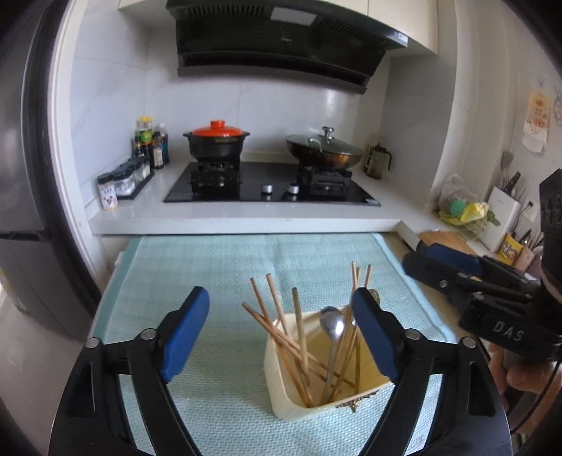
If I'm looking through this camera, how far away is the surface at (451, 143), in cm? The depth is 62.8 centimetres.
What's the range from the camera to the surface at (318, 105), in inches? 37.2 inches, roughly.
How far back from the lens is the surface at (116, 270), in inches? Maybe 16.5 inches.
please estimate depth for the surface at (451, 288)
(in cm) Roughly 9.7 centimetres from the viewpoint.
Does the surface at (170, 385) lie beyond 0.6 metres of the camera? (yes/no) No.
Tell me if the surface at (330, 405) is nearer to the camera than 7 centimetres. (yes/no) No.
